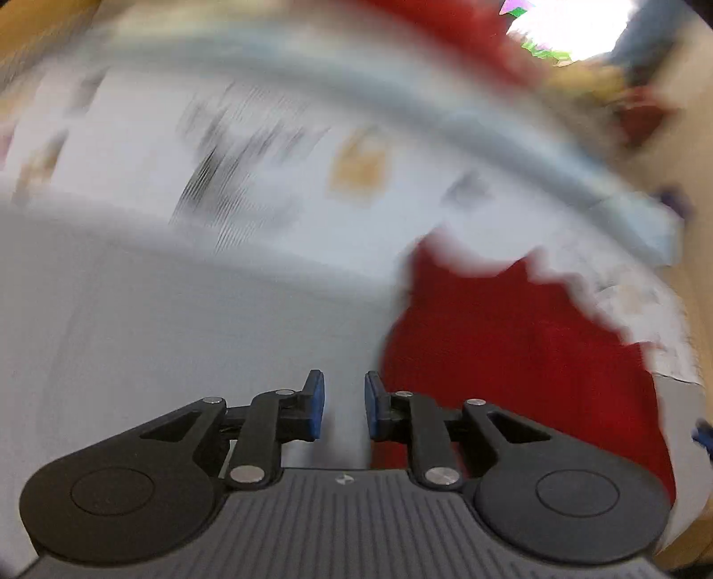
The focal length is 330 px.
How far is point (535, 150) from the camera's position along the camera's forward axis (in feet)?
2.097

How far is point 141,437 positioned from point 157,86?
53.3 centimetres

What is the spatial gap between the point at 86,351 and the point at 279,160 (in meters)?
0.292

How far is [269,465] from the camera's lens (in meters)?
0.063

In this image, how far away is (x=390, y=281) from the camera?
33.0 centimetres

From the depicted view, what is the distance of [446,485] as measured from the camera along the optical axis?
0.185ft

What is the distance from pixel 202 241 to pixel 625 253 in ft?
3.067

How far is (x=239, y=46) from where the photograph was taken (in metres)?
0.463

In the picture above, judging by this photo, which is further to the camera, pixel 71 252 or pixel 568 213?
pixel 568 213

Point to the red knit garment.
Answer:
(525, 357)

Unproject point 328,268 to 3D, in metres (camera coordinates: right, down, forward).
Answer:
(-0.019, -0.029, 0.313)

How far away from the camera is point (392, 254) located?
348mm

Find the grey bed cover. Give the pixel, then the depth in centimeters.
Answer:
[179,321], 24.1 centimeters

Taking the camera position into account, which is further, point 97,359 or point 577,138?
point 577,138

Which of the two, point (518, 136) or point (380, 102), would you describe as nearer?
point (380, 102)

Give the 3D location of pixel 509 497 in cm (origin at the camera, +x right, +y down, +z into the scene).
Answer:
(3.1, 3.8, 5.0)

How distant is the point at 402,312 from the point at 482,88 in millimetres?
656

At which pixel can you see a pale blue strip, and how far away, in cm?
(446,111), 57.3 cm

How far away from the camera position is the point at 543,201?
1.835ft

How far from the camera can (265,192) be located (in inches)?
13.13
